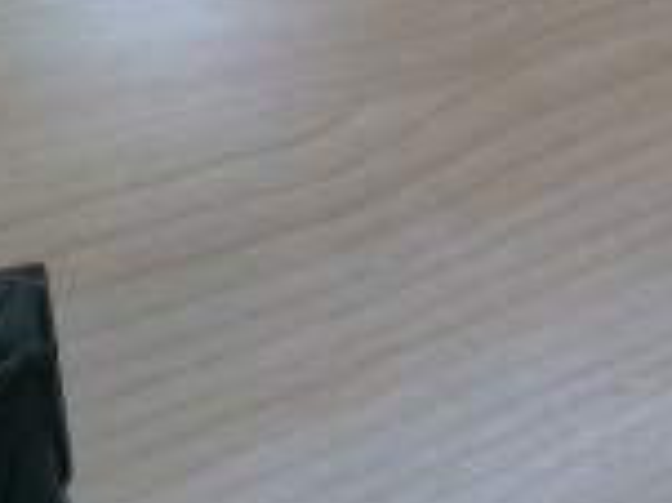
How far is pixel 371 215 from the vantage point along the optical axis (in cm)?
17.3

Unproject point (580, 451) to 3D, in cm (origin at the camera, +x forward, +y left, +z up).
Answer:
(14.7, -3.8, -3.1)

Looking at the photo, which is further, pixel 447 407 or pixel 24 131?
pixel 24 131

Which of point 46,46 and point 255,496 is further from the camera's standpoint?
point 46,46

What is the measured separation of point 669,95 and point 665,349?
64 mm

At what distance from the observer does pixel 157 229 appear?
0.553 ft

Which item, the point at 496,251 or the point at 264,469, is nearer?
the point at 264,469

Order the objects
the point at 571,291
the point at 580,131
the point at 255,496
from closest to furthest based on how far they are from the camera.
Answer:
the point at 255,496, the point at 571,291, the point at 580,131

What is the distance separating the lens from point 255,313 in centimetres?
16.0

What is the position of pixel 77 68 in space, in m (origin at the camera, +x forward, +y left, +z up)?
(0.191, 0.049, 0.035)

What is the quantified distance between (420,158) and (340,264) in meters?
0.030

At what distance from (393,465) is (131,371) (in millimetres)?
43

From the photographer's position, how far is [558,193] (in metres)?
0.179

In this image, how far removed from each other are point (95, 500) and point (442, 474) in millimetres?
50

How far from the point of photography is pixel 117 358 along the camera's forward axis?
0.502 ft

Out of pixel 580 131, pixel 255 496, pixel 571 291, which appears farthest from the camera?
pixel 580 131

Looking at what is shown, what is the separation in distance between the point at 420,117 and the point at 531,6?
1.76 inches

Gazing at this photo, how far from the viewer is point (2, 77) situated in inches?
7.39

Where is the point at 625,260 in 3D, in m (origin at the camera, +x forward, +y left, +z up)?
(0.171, -0.052, -0.002)

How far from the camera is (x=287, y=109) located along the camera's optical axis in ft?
0.617

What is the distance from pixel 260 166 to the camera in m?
0.179

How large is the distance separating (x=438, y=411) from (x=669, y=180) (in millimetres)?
70

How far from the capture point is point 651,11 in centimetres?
21.4
